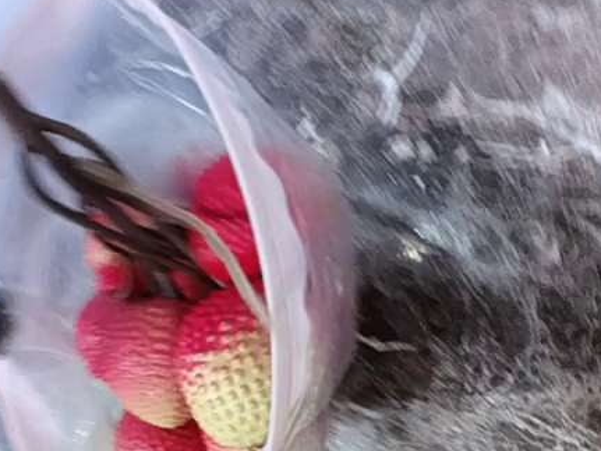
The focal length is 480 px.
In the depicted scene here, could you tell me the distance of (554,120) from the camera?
0.190m

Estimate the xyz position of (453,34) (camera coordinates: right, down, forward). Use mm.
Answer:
(83, -101, 233)

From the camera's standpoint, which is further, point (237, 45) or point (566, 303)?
point (237, 45)

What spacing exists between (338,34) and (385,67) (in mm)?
50

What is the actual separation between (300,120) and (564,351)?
19.4 centimetres

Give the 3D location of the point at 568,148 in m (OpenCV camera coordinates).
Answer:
(0.116, -0.033, 0.184)

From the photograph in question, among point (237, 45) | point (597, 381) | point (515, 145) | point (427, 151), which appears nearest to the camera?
point (597, 381)

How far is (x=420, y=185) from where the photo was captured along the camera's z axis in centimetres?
22.5

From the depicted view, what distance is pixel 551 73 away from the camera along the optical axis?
19.5 cm

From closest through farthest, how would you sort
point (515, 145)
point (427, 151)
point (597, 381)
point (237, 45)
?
point (597, 381) < point (515, 145) < point (427, 151) < point (237, 45)

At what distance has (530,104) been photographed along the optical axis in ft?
0.652

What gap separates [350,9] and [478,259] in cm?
18.0

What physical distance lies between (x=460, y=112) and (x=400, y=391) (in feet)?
0.440

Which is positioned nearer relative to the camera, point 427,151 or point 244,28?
point 427,151

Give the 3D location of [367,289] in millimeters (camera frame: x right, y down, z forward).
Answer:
(32, 31, 228)

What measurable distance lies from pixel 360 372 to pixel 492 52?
169 millimetres

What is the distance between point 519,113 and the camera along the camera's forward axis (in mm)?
202

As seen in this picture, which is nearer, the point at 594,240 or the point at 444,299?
the point at 594,240

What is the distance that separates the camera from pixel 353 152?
255 millimetres

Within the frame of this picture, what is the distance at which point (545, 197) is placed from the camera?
0.186 m

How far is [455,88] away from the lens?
8.88 inches

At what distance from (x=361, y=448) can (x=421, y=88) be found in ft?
0.591

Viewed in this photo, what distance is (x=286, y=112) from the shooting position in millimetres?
294
